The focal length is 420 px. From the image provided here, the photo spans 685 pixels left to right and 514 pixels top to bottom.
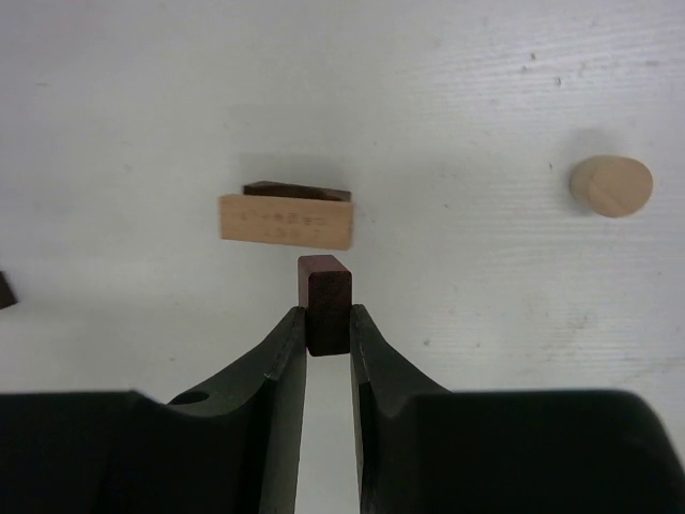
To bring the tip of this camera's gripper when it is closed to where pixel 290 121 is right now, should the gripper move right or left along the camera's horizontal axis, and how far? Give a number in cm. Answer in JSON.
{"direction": "left", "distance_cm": 2.8}

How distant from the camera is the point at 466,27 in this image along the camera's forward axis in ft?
0.738

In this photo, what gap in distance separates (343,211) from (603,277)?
157 millimetres

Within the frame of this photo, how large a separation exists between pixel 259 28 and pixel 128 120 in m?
0.109

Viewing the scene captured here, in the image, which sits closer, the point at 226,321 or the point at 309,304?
the point at 309,304

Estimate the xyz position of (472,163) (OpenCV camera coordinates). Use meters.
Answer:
(0.074, -0.056, 0.243)

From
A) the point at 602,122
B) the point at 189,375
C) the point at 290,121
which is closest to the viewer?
the point at 602,122

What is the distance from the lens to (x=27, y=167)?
0.310 meters

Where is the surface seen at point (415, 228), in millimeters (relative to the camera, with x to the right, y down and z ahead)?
(44, -19, 260)

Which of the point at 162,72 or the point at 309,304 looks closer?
the point at 309,304

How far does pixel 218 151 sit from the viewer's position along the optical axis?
0.275 metres

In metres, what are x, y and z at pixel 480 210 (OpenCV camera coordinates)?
(0.080, -0.029, 0.249)

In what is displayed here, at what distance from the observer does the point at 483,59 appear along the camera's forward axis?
227 mm

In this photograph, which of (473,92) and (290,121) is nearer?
(473,92)

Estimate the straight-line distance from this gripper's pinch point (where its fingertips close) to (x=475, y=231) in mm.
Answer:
138

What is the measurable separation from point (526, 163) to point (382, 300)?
11.9 centimetres

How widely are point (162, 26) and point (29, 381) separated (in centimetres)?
32.3

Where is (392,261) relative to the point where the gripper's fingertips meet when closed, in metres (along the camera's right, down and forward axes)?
(0.035, -0.018, 0.120)

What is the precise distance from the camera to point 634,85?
0.215 meters

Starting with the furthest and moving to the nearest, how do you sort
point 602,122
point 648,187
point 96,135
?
point 96,135
point 602,122
point 648,187

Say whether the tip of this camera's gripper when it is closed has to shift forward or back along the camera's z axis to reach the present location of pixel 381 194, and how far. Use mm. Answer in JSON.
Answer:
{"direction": "forward", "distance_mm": 110}

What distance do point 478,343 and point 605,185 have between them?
0.119m

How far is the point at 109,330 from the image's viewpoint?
1.100ft

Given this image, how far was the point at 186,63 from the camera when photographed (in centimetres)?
26.3

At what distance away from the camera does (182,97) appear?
0.270 m

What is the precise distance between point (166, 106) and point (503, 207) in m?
0.222

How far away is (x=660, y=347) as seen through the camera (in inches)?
9.73
